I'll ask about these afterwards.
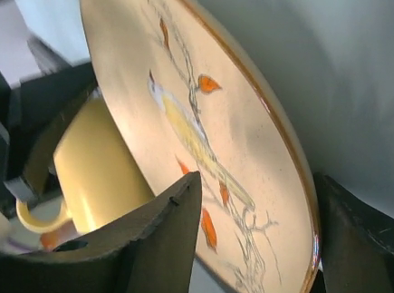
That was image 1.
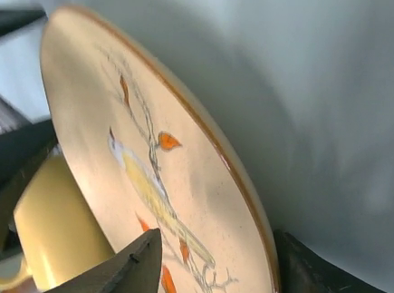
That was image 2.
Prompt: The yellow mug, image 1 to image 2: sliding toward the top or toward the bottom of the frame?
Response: toward the bottom

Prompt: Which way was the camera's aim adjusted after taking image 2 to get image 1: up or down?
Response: down

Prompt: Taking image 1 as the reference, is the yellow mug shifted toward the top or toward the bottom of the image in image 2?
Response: toward the bottom

